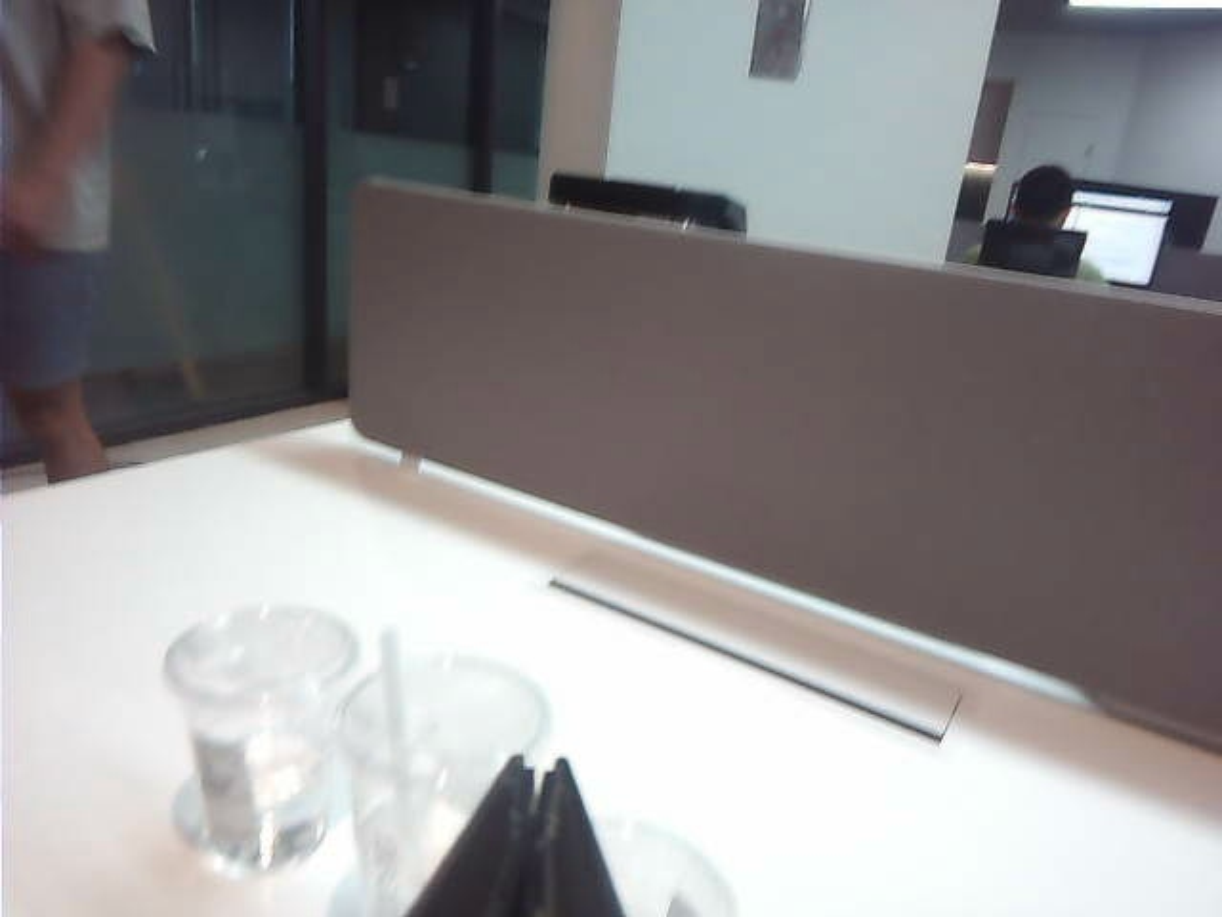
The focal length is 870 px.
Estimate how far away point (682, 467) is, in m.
0.873
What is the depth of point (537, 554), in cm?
89.9
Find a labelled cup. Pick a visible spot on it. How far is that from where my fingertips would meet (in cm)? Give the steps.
Where the fingertips would meet: pixel (540, 793), depth ≈ 9.6 cm
Labelled cup: pixel (252, 673), depth ≈ 44.5 cm
Forward = object depth - fingertip depth = 44.5 - 9.6 = 34.9 cm
Right of the fingertips ≈ -17.9 cm
Down from the fingertips ≈ 7.4 cm
Total distance = sqrt(forward^2 + right^2 + down^2) = sqrt(34.9^2 + (-17.9)^2 + 7.4^2) = 39.9 cm
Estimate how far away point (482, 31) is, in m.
3.727
